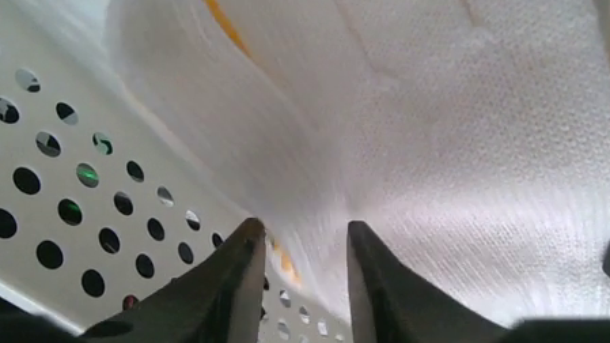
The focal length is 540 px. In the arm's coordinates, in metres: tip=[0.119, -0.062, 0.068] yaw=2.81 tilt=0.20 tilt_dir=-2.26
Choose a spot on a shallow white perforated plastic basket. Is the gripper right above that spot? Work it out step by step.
Shallow white perforated plastic basket: pixel (29, 177)
Spot straight below the gripper: (301, 182)
Gap right in the picture: about -0.076 m
Gap up in the picture: about 0.013 m
Picture right, in the arm's axes = (cos(yaw), sin(yaw)) = (cos(2.81), sin(2.81)) = (-0.946, 0.326)
Picture up, in the arm's axes = (-sin(yaw), cos(yaw)) = (-0.326, -0.946)
Move = gap right * picture right + gap up * picture up = -0.076 * (-0.946, 0.326) + 0.013 * (-0.326, -0.946) = (0.068, -0.037) m
Target = tip + move = (0.119, -0.062) + (0.068, -0.037) = (0.187, -0.099) m
Length of the move = sqrt(0.068^2 + (-0.037)^2) = 0.077 m
Lined up (within 0.02 m)? 0.077 >= 0.02, so no
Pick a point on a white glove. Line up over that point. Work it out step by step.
White glove: pixel (434, 102)
Spot straight below the gripper: (301, 182)
Gap right in the picture: about 0.036 m
Gap up in the picture: about 0.030 m
Picture right, in the arm's axes = (cos(yaw), sin(yaw)) = (cos(2.81), sin(2.81)) = (-0.946, 0.326)
Picture up, in the arm's axes = (-sin(yaw), cos(yaw)) = (-0.326, -0.946)
Move = gap right * picture right + gap up * picture up = 0.036 * (-0.946, 0.326) + 0.030 * (-0.326, -0.946) = (-0.044, -0.017) m
Target = tip + move = (0.119, -0.062) + (-0.044, -0.017) = (0.075, -0.079) m
Length of the move = sqrt((-0.044)^2 + (-0.017)^2) = 0.047 m
Already lined up (within 0.02 m)? 0.047 >= 0.02, so no
